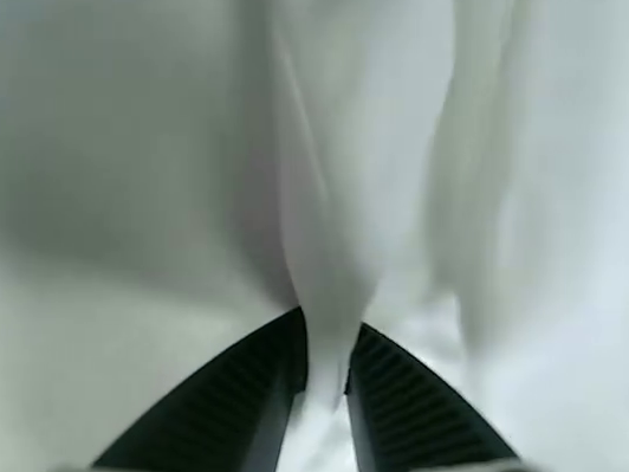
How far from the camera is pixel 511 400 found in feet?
0.461

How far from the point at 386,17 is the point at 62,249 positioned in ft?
0.281

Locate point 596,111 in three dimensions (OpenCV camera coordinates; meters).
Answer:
(0.059, -0.026, 0.111)

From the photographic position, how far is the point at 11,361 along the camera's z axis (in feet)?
0.440

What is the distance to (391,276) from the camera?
0.124 meters

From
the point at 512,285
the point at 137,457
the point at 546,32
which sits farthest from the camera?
the point at 512,285

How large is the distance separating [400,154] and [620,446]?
0.342 feet

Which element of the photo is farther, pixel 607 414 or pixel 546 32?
pixel 607 414

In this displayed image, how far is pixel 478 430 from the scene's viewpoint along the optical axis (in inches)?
3.53

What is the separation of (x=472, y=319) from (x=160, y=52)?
0.304 ft

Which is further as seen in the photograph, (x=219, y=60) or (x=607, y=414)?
(x=607, y=414)

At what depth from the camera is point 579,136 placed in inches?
4.44

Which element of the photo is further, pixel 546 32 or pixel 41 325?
pixel 41 325

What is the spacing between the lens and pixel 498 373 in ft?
0.451

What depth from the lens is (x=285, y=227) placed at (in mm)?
120

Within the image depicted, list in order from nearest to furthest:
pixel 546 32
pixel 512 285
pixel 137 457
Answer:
pixel 137 457 → pixel 546 32 → pixel 512 285

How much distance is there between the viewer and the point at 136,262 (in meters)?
0.124

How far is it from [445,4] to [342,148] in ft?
0.110

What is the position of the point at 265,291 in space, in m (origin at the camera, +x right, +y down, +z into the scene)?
(-0.012, 0.013, 0.127)

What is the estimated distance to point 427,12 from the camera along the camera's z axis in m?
0.103

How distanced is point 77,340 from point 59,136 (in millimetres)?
50

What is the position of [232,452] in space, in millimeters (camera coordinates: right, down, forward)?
(-13, 34, 85)

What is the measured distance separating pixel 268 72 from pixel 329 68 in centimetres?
1.2
